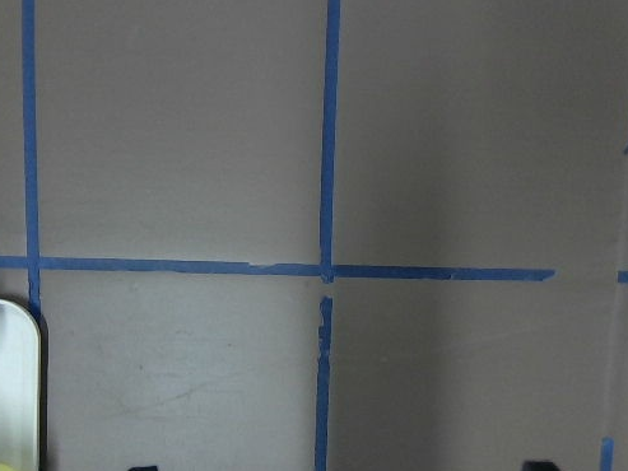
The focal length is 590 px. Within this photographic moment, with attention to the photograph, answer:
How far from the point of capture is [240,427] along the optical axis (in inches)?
19.22

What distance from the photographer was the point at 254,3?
1.544ft

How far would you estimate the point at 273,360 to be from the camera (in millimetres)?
486

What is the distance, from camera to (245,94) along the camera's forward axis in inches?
18.67

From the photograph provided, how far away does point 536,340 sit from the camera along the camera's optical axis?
1.612ft

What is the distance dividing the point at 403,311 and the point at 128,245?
9.13 inches

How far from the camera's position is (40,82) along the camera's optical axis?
0.469 m

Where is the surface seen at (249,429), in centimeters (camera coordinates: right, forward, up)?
(-5.5, 48.8, -16.4)

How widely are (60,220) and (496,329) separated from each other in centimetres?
36.8

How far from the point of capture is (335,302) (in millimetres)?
485

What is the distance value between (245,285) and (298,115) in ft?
0.473

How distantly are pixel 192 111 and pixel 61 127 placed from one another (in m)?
0.106

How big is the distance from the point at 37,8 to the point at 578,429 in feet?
1.831

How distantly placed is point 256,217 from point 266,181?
1.18 inches

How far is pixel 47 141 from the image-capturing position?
47.2cm

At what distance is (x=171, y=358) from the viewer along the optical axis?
48.3cm

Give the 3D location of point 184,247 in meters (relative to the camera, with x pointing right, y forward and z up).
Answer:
(-0.106, 0.479, -0.010)

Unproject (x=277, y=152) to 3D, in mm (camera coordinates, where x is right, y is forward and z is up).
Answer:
(-30, 477, 67)
